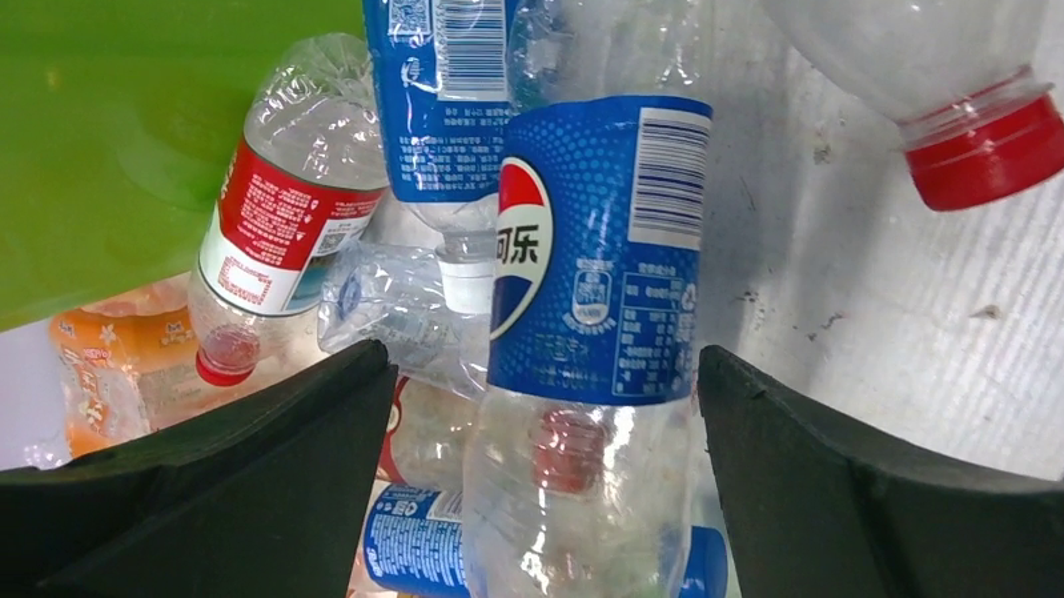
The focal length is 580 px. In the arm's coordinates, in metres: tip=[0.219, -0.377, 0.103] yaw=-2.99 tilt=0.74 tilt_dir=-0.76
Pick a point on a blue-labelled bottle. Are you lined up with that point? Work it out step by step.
Blue-labelled bottle: at (578, 468)
Where the gripper would land, going straight down: (541, 351)
Offset right in the picture ≈ 0.015 m
Offset up in the picture ≈ -0.025 m
Picture right, in the arm's axes = (cos(yaw), sin(yaw)) = (cos(-2.99), sin(-2.99)) = (-0.989, -0.151)
Picture up, in the arm's axes = (-sin(yaw), cos(yaw)) = (0.151, -0.989)
Move = offset right · picture right + offset up · picture up = 0.015 · (-0.989, -0.151) + (-0.025) · (0.151, -0.989) = (-0.019, 0.022) m
Goal = tip + move = (0.219, -0.377) + (-0.019, 0.022) = (0.200, -0.355) m
Length of the move = √((-0.019)² + 0.022²) = 0.029 m
Lined up (within 0.02 m)? 0.029 ≥ 0.02, so no
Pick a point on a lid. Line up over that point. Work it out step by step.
Lid: at (998, 159)
Where the gripper would land, going straight down: (541, 351)
Offset right in the picture ≈ 0.093 m
Offset up in the picture ≈ 0.051 m
Picture right, in the arm's axes = (cos(yaw), sin(yaw)) = (cos(-2.99), sin(-2.99)) = (-0.989, -0.151)
Picture up, in the arm's axes = (-sin(yaw), cos(yaw)) = (0.151, -0.989)
Move = offset right · picture right + offset up · picture up = 0.093 · (-0.989, -0.151) + 0.051 · (0.151, -0.989) = (-0.084, -0.064) m
Goal = tip + move = (0.219, -0.377) + (-0.084, -0.064) = (0.135, -0.441) m
Length of the move = √((-0.084)² + (-0.064)²) = 0.106 m
Lined up before moving (within 0.02 m)? 0.106 ≥ 0.02, so no
